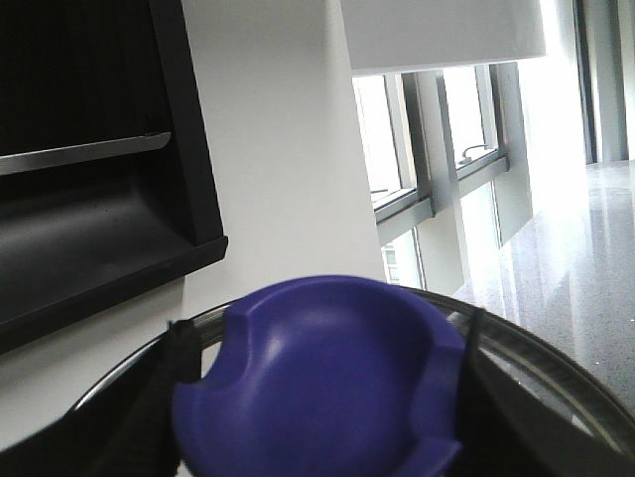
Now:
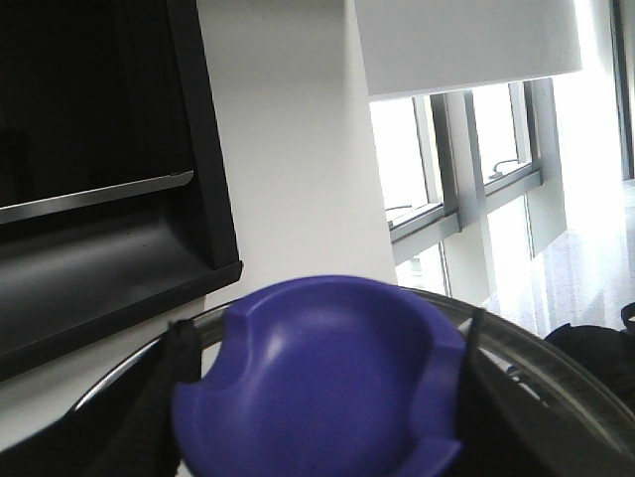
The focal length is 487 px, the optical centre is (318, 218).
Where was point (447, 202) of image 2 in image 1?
[421, 186]
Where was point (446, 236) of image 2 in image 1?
[420, 221]
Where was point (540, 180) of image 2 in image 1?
[506, 166]
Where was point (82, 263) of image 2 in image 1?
[42, 239]
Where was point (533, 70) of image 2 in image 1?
[501, 53]
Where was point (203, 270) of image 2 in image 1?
[184, 247]
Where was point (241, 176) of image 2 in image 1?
[220, 146]
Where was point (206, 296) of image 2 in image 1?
[187, 276]
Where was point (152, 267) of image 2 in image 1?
[125, 244]
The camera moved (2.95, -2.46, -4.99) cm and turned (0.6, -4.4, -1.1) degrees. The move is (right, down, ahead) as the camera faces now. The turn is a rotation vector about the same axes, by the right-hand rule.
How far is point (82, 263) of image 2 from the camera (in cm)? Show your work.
In image 1: (42, 239)
Lens distortion: small
Without the rotation = (42, 239) rotated by (-0.6, 4.4, 1.1) degrees = (89, 238)
Disparity in y = 238 - 263 = -25 px
Pixels from centre = 238 - 218 = 20 px
Depth = (focal length * move down - pixels from centre * move ahead) / disparity = (487 * (-2.46) - 20 * (-4.99)) / (-25) = (-1198.02 - (-99.8)) / (-25) = -1098.22 / (-25) = 43.9 cm
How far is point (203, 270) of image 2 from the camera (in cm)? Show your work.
In image 1: (184, 247)
Lens distortion: small
Without the rotation = (184, 247) rotated by (-0.6, 4.4, 1.1) degrees = (223, 249)
Disparity in y = 249 - 270 = -21 px
Pixels from centre = 249 - 218 = 31 px
Depth = (focal length * move down - pixels from centre * move ahead) / disparity = (487 * (-2.46) - 31 * (-4.99)) / (-21) = (-1198.02 - (-154.69)) / (-21) = -1043.33 / (-21) = 49.7 cm
